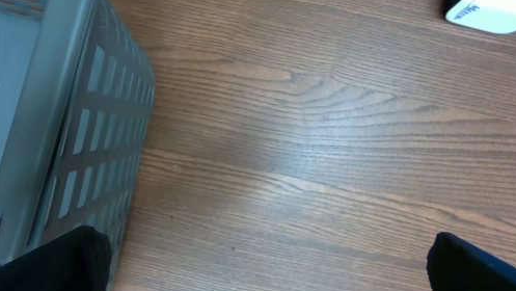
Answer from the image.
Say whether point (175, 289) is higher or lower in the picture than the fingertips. Lower.
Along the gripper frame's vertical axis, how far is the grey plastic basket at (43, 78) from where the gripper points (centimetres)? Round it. Up: 4 centimeters.
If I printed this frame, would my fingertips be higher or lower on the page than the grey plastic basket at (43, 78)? Lower.
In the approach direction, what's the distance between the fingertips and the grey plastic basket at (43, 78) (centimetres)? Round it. About 4 centimeters.
